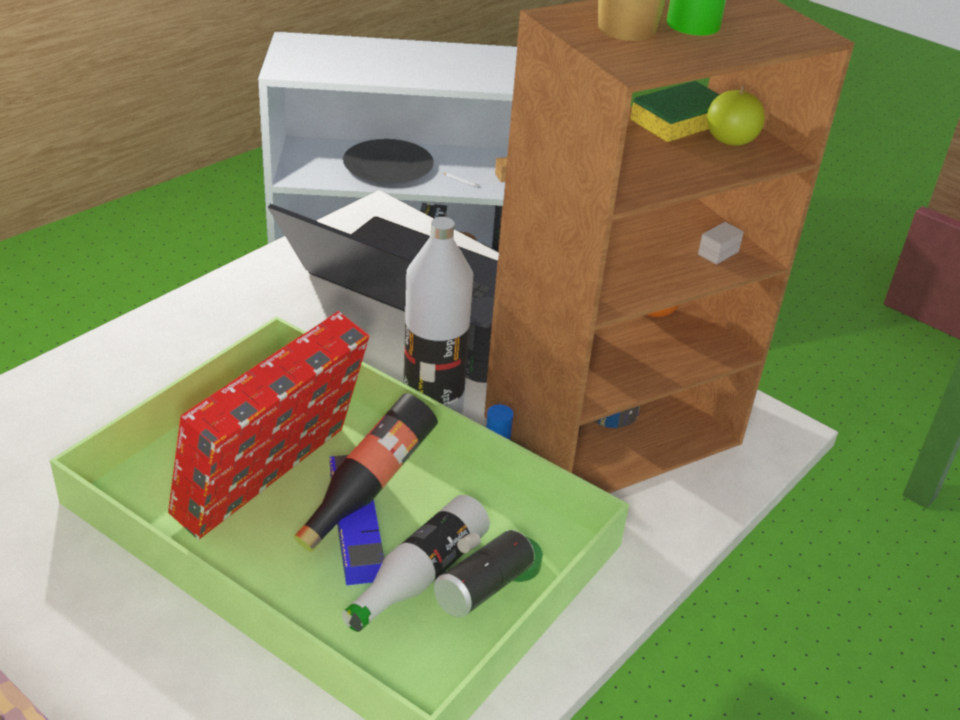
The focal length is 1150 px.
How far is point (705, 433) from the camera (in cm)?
165.3
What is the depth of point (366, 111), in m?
3.001
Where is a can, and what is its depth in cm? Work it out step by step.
Position in the image: (483, 573)
Edges: (471, 554), (497, 591)
Apparent size = √((497 − 471)² + (591 − 554)²) = 45 px
Actual size ≈ 5.1 cm
Distance from the camera = focal length × actual size / apparent size = 1150 × 5.1 / 45 = 130.3 cm
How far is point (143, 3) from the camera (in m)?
3.559
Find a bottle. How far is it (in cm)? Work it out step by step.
Position in the image: (419, 560)
Edges: (398, 547), (430, 584)
Apparent size = √((430 − 398)² + (584 − 547)²) = 49 px
Actual size ≈ 5.7 cm
Distance from the camera = focal length × actual size / apparent size = 1150 × 5.7 / 49 = 133.8 cm
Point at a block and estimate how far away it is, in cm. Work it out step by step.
Position in the image: (720, 242)
Edges: (711, 261), (729, 224)
Apparent size = √((729 − 711)² + (261 − 224)²) = 41 px
Actual size ≈ 5.5 cm
Distance from the camera = focal length × actual size / apparent size = 1150 × 5.5 / 41 = 154.3 cm
